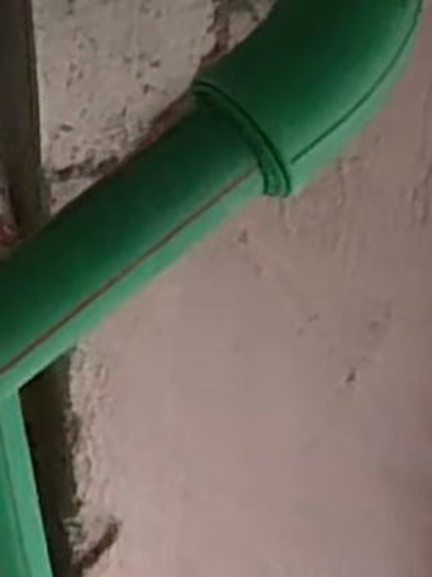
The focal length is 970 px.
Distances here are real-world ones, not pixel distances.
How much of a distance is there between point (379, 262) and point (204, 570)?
0.512ft

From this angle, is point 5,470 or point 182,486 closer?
point 5,470

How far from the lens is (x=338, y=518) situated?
47.8 cm

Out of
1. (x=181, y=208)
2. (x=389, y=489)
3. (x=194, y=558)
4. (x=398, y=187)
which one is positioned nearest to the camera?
(x=181, y=208)

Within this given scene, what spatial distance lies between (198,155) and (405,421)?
28.8 cm

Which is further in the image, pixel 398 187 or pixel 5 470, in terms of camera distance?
pixel 398 187

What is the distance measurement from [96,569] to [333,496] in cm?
12.2

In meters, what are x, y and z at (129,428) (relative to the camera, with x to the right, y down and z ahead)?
(-0.033, 0.053, 0.370)

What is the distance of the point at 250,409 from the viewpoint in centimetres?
40.4

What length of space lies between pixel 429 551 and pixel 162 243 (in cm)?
37.8

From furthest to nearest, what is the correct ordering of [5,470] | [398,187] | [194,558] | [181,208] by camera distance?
[194,558] > [398,187] > [5,470] > [181,208]

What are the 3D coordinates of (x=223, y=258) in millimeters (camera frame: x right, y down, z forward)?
(2, -11, 356)

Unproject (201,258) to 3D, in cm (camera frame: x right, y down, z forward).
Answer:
(-0.5, -1.1, 35.2)

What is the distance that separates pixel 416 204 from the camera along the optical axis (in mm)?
400

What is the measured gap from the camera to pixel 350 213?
381 millimetres

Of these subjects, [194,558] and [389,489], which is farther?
[389,489]

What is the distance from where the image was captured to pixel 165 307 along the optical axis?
1.149ft

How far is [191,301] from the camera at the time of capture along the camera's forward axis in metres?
0.356

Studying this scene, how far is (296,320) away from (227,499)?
0.284ft

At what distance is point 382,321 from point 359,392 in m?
0.036

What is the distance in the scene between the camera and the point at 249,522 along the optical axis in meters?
0.439

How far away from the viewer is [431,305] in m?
0.433

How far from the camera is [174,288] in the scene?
0.350 m
